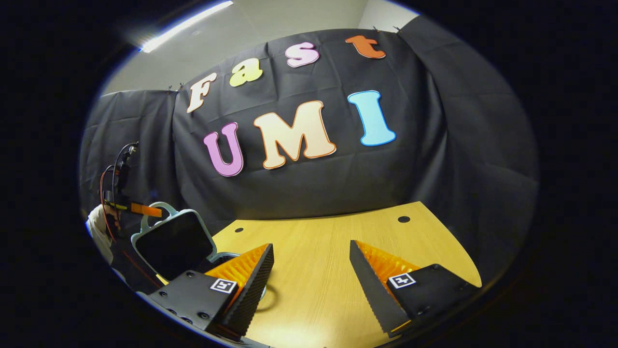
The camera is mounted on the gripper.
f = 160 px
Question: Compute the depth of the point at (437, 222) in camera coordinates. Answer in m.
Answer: 0.457 meters

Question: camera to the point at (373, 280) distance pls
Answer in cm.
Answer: 7.7 centimeters

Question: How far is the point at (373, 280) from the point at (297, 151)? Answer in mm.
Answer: 700 millimeters

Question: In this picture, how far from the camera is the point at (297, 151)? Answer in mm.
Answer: 732 millimeters

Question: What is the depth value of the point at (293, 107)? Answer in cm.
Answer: 69.6 centimeters

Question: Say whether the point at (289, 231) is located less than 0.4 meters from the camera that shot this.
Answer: no

